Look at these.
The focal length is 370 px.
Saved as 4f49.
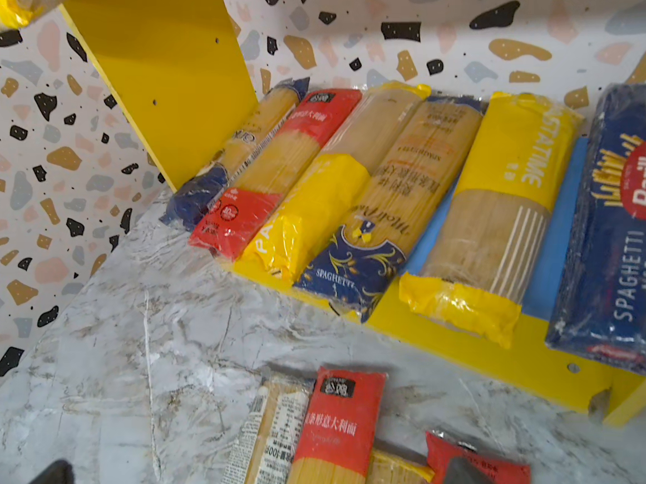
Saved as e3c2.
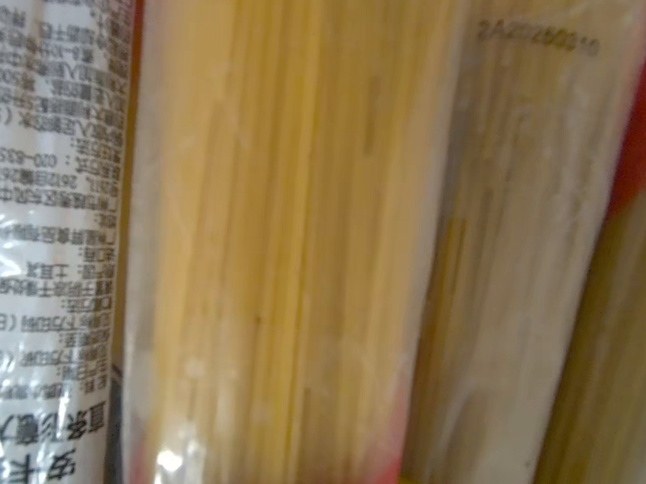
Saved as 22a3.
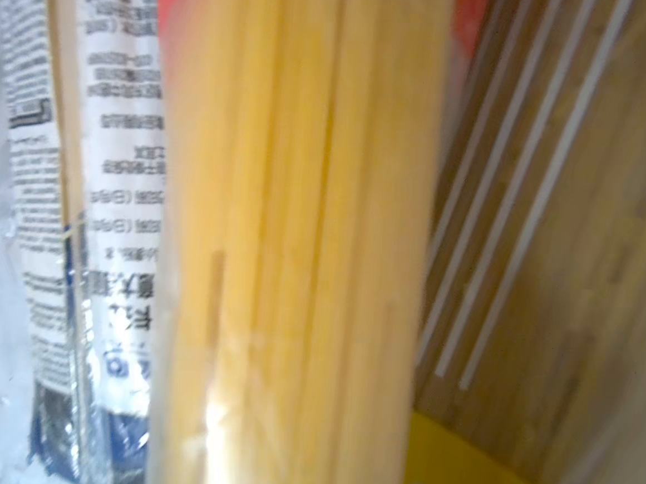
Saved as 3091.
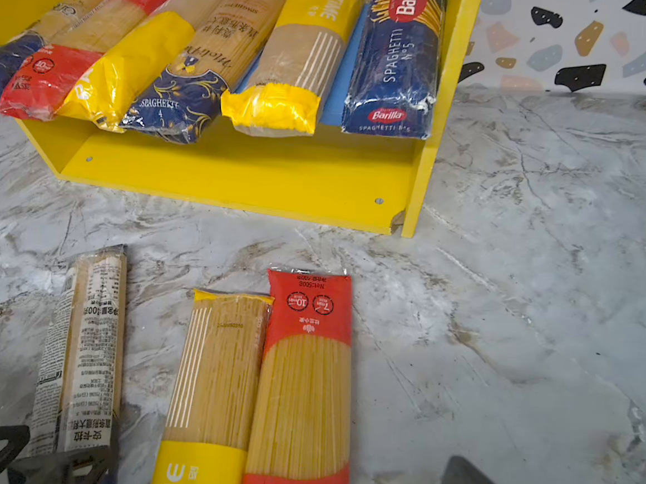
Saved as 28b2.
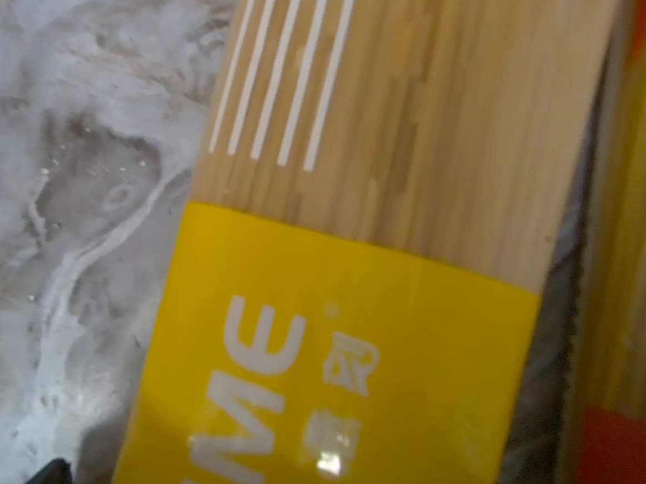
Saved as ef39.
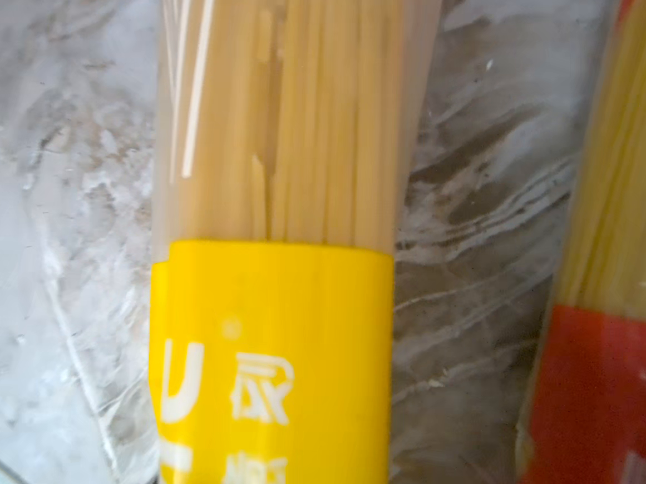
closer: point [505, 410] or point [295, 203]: Point [295, 203].
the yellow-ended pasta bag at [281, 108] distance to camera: 7 centimetres.
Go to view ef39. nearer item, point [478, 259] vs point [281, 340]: Point [281, 340].
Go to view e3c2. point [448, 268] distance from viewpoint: 9 centimetres.
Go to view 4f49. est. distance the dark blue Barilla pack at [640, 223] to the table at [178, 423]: 49 centimetres.
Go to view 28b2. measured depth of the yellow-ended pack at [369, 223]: 7 centimetres.
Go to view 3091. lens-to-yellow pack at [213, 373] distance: 32 centimetres.
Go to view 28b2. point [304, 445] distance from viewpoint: 6 centimetres.
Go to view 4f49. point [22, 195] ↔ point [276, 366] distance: 55 centimetres.
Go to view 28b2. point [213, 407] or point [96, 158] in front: Point [213, 407].
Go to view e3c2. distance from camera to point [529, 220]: 10 centimetres.
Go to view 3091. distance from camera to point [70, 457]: 22 centimetres.
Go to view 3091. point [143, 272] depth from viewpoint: 42 centimetres.
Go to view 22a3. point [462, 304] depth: 10 centimetres.
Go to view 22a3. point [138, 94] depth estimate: 10 centimetres.
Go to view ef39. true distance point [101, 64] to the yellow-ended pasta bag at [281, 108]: 15 centimetres.
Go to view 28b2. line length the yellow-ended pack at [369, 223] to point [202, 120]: 6 centimetres.
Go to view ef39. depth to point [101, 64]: 17 centimetres.
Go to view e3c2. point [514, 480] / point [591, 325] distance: 4 centimetres.
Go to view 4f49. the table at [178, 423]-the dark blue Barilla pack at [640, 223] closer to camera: The dark blue Barilla pack.
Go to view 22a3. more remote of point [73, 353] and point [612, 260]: Point [73, 353].
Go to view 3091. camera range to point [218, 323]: 35 centimetres.
